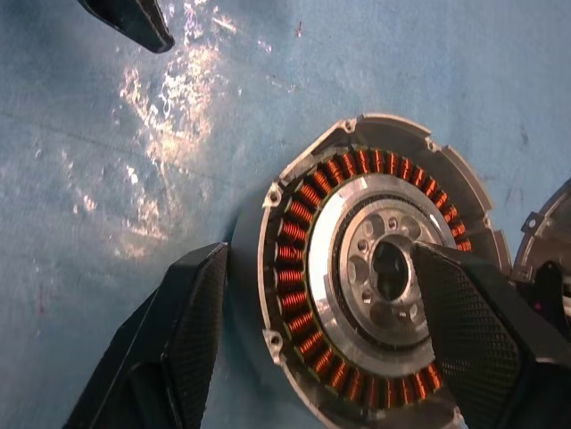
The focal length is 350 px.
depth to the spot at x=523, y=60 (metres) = 0.231
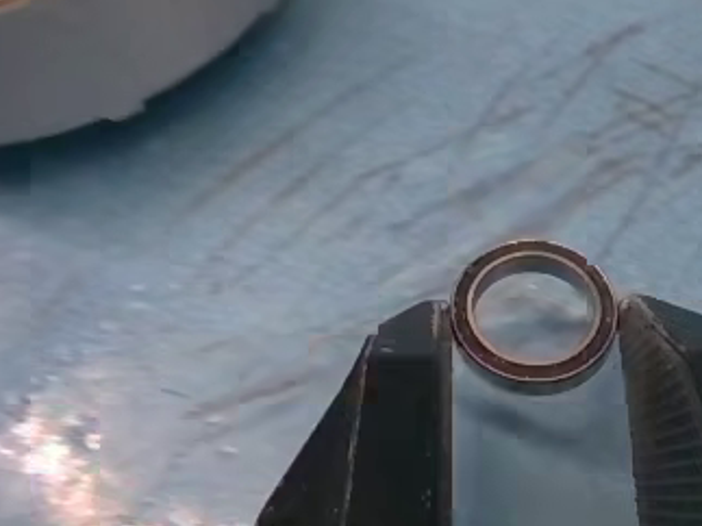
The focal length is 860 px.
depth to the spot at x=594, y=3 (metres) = 0.164
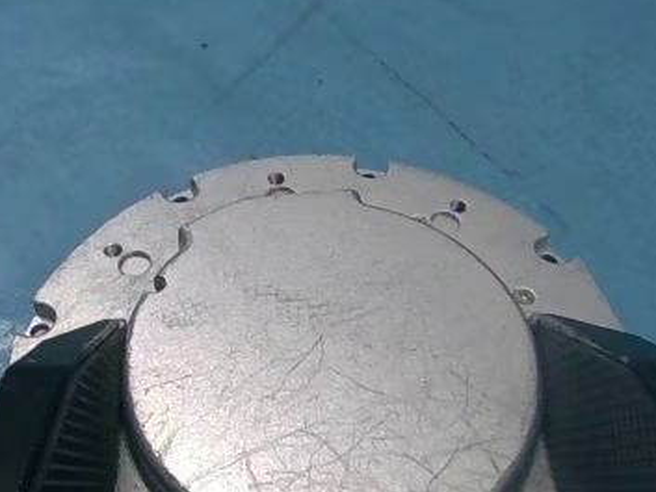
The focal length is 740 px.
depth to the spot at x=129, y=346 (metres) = 0.098
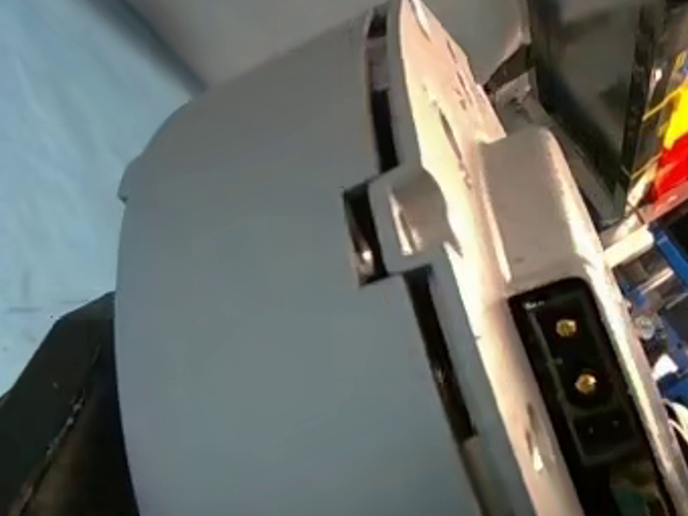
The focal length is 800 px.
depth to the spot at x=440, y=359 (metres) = 0.062
